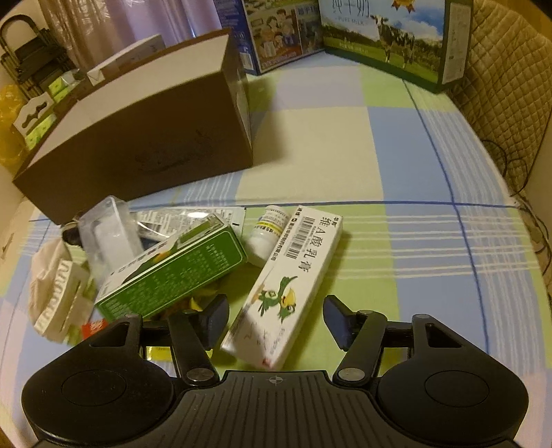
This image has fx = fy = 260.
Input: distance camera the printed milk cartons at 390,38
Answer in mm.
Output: 298mm
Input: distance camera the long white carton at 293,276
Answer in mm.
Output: 173mm
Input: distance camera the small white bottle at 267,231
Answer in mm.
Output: 201mm
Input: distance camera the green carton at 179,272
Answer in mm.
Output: 163mm
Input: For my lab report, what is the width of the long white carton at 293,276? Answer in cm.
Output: 4.1cm
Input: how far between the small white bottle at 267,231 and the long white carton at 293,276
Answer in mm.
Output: 45mm
